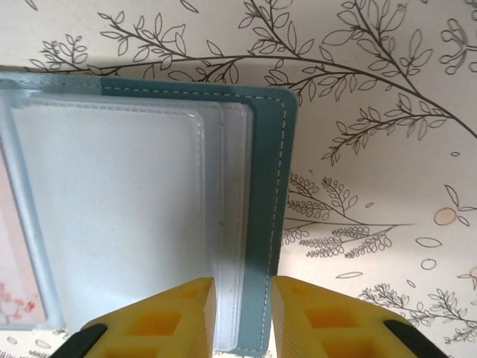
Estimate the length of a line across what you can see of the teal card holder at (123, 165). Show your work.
Physical size ≈ 9.2 cm
Opposite edges: (17, 206), (282, 223)
Apparent size = √((282 - 17)² + (223 - 206)²) = 266 px
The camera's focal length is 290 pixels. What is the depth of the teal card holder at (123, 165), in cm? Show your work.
Depth = focal length × physical size / apparent size = 290 × 9.2 / 266 = 10.0 cm
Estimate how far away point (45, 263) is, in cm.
10.8
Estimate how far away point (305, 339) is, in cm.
5.7
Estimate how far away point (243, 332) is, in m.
0.12
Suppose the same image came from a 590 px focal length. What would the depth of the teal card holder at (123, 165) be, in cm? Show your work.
Depth = focal length × physical size / apparent size = 590 × 9.2 / 266 = 20.4 cm
